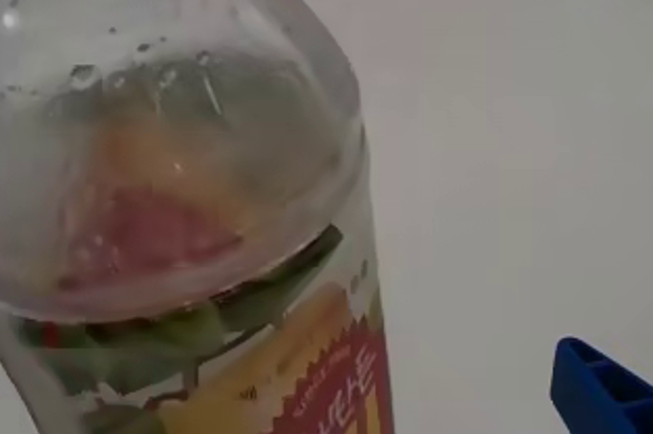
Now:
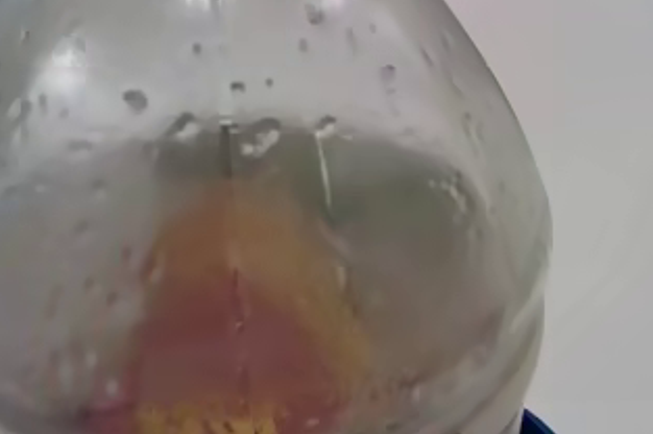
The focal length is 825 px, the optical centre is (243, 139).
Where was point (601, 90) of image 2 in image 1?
[538, 14]
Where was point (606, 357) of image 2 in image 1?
[538, 235]
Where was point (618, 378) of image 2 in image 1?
[548, 252]
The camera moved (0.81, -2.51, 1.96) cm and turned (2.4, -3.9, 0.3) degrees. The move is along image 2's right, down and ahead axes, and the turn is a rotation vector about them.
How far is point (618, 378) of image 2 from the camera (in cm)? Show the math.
Match in image 1: (548, 252)
Lens distortion: small
With the camera's turn undone = (548, 252) rotated by (-2.4, 3.9, -0.3) degrees = (617, 289)
Shift in y = 289 - 378 = -89 px
Pixels from centre = 289 - 139 = 150 px
Depth = (focal length * move down - pixels from centre * move ahead) / shift = (825 * (-2.51) - 150 * 1.96) / (-89) = (-2070.75 - 294) / (-89) = -2364.75 / (-89) = 26.6 cm
